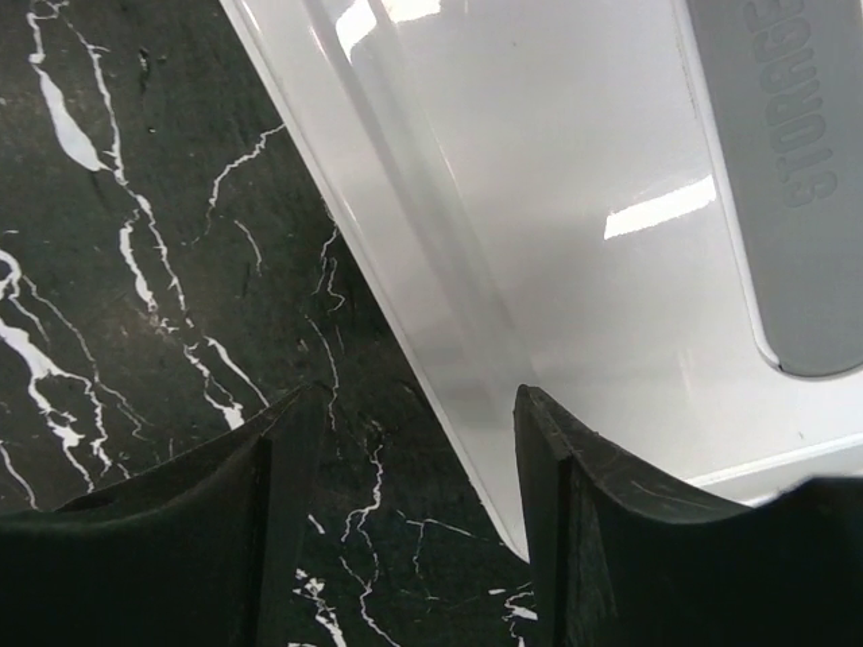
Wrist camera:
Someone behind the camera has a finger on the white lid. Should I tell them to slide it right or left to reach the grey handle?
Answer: right
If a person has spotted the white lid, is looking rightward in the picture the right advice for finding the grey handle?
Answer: yes
